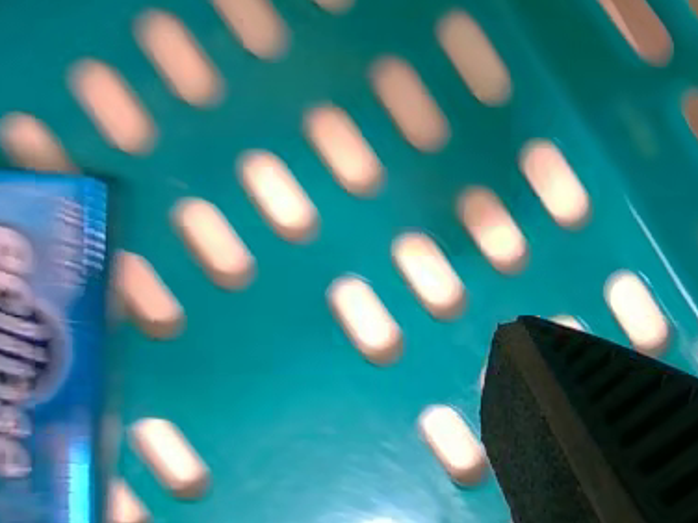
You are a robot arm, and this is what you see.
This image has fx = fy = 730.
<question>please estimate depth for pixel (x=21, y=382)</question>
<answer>Its depth is about 14.5cm.</answer>
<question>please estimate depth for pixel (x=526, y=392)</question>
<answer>Its depth is about 10.3cm.</answer>
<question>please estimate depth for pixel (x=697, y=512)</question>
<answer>Its depth is about 7.7cm.</answer>
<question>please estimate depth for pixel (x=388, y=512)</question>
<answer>Its depth is about 17.8cm.</answer>
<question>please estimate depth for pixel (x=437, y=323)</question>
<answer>Its depth is about 17.5cm.</answer>
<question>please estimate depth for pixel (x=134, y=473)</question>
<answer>Its depth is about 16.8cm.</answer>
